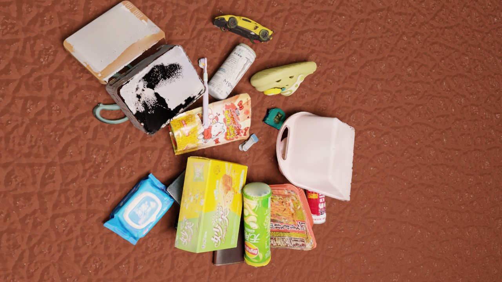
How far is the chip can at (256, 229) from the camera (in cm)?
91.1
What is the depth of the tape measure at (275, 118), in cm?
97.2
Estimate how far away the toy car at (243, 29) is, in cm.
89.2
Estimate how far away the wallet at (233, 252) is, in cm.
95.7
